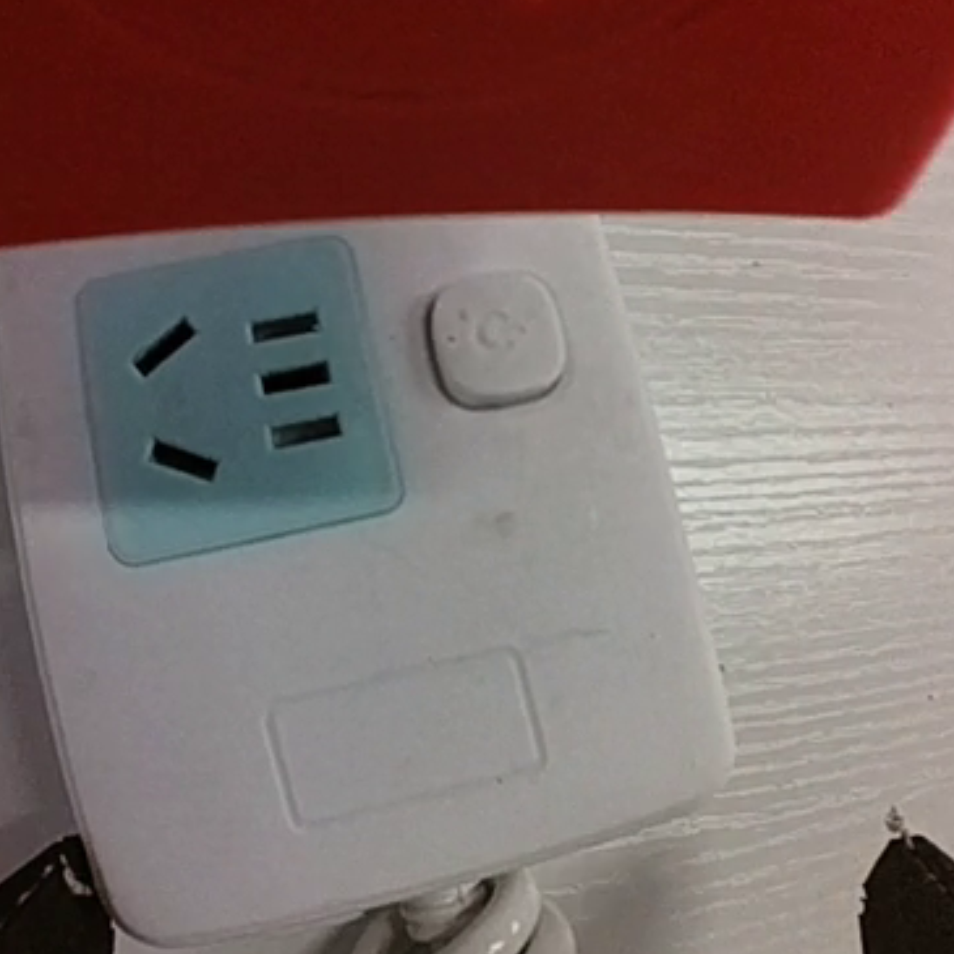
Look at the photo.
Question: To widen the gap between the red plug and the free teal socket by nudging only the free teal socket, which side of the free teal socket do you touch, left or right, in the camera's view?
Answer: Right

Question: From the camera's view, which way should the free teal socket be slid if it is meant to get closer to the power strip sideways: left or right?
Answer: Right

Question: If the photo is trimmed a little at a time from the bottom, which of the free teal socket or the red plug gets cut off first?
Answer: The free teal socket

